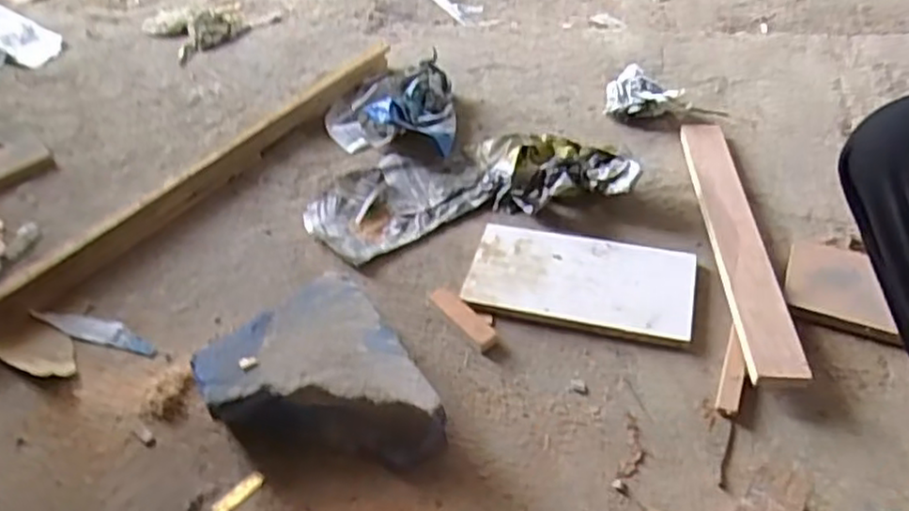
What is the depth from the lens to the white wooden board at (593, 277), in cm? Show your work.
Edges: (469, 268), (694, 302)
True size across the line of sight ≈ 28.2 cm
Apparent size = √((694 - 469)² + (302 - 268)²) = 228 px
Focal length ≈ 690 px
Depth = focal length × true size / apparent size = 690 × 28.2 / 228 = 85.3 cm
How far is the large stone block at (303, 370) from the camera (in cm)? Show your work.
Edges: (305, 284), (415, 464)
True size across the line of sight ≈ 22.5 cm
Apparent size = √((415 - 305)² + (464 - 284)²) = 211 px
Depth = focal length × true size / apparent size = 690 × 22.5 / 211 = 73.6 cm
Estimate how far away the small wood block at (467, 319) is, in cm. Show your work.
Edges: (438, 288), (494, 345)
True size across the line of sight ≈ 9.6 cm
Apparent size = √((494 - 438)² + (345 - 288)²) = 80 px
Depth = focal length × true size / apparent size = 690 × 9.6 / 80 = 82.8 cm
